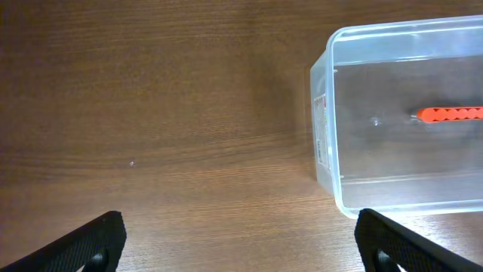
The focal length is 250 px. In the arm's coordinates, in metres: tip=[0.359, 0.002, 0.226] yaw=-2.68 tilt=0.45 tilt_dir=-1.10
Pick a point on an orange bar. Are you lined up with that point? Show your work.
Orange bar: at (455, 113)
Spot straight below the gripper: (242, 161)
Error right in the image: about 0.268 m
Error up in the image: about 0.065 m
Image right, in the arm's axes = (cos(yaw), sin(yaw)) = (cos(-2.68), sin(-2.68)) = (-0.895, -0.445)
Image up, in the arm's axes = (-sin(yaw), cos(yaw)) = (0.445, -0.895)
Move = error right * image right + error up * image up = 0.268 * (-0.895, -0.445) + 0.065 * (0.445, -0.895) = (-0.211, -0.177) m
Target = tip + move = (0.359, 0.002) + (-0.211, -0.177) = (0.148, -0.175) m
Distance to move = sqrt((-0.211)^2 + (-0.177)^2) = 0.275 m
Lined up (within 0.02 m)? 0.275 >= 0.02, so no
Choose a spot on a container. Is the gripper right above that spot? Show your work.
Container: at (400, 163)
Spot straight below the gripper: (242, 161)
Error right in the image: about 0.217 m
Error up in the image: about -0.001 m
Image right, in the arm's axes = (cos(yaw), sin(yaw)) = (cos(-2.68), sin(-2.68)) = (-0.895, -0.445)
Image up, in the arm's axes = (-sin(yaw), cos(yaw)) = (0.445, -0.895)
Move = error right * image right + error up * image up = 0.217 * (-0.895, -0.445) + (-0.001) * (0.445, -0.895) = (-0.195, -0.096) m
Target = tip + move = (0.359, 0.002) + (-0.195, -0.096) = (0.164, -0.094) m
Distance to move = sqrt((-0.195)^2 + (-0.096)^2) = 0.217 m
Lined up (within 0.02 m)? 0.217 >= 0.02, so no
